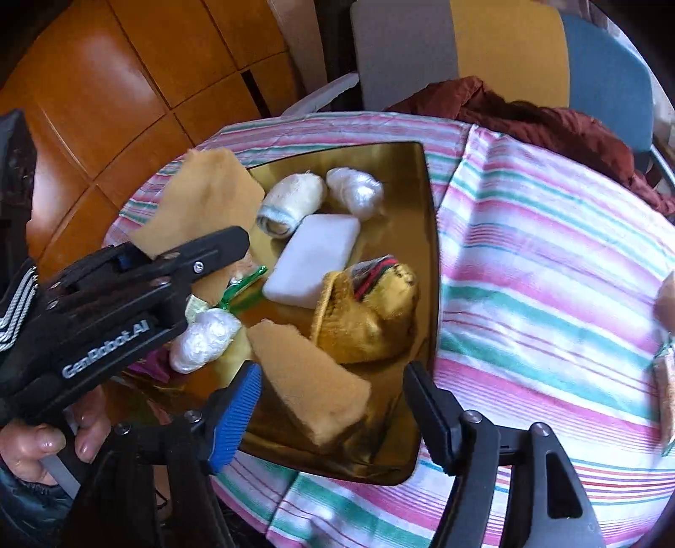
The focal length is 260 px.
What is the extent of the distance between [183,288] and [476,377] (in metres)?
0.17

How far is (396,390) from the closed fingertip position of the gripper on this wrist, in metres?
0.06

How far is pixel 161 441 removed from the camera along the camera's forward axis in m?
0.06

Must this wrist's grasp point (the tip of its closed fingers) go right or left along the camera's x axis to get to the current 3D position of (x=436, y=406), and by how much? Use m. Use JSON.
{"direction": "right", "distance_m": 0.035}

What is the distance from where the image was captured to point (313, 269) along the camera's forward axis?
20.6 centimetres

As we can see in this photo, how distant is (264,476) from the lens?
0.15 metres

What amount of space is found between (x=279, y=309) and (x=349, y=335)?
9.3cm

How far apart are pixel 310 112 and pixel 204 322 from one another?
2.302 ft

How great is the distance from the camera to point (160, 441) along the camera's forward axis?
0.06m

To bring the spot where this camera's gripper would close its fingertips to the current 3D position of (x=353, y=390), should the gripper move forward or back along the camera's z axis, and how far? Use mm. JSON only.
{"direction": "back", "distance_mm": 22}

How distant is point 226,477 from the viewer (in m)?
0.15

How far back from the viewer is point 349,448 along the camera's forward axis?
5.89 inches

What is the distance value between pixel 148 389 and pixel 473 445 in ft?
0.80

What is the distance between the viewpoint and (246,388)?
9.4 centimetres

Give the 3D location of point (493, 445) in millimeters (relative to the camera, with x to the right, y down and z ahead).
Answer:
(47, 43, 55)

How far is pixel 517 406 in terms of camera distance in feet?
0.41

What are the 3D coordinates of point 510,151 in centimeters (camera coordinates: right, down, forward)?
(24.5, -19.6, 25.2)

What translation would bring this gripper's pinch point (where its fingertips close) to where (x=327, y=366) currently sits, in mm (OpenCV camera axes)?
(-3, -3, -13)

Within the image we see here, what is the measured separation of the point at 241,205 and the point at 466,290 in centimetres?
17.0

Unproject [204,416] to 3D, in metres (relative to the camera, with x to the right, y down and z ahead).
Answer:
(-0.042, 0.040, 0.072)

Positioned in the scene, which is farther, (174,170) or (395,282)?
(174,170)

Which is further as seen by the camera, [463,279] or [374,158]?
[374,158]

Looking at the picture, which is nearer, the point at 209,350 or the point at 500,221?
the point at 209,350

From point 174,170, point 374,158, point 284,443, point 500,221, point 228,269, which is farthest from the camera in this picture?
point 174,170

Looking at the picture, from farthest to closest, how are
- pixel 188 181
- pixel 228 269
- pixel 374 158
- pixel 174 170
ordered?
pixel 174 170, pixel 374 158, pixel 228 269, pixel 188 181

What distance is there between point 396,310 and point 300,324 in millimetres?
92

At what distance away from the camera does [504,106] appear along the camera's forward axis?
32.0 centimetres
